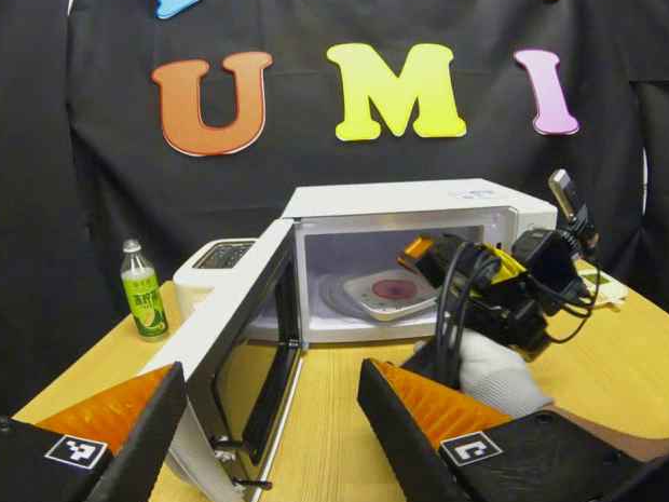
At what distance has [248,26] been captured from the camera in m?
0.683

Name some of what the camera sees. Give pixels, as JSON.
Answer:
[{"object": "small tray", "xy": [608, 289]}, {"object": "pale wood-grain table", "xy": [338, 486]}]

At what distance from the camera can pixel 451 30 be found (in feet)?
2.396

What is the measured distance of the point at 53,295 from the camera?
64.0 cm

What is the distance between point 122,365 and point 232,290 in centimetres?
36.9

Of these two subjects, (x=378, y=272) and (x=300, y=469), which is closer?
(x=300, y=469)

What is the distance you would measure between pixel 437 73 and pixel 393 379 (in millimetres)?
895

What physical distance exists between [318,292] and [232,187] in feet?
1.236

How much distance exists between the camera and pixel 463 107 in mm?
797

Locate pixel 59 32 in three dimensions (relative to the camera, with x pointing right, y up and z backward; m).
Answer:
(-0.679, 0.626, -0.490)

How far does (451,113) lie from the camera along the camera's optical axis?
0.802 meters

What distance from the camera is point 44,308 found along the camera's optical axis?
2.032ft

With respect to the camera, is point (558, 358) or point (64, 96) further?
point (64, 96)

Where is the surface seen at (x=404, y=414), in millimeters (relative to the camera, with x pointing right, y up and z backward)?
(27, -66, -109)

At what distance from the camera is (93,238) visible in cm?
73.6

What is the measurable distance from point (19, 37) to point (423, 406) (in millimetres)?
1027

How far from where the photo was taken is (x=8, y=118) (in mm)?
451

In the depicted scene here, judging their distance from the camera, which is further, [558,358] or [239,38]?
[239,38]
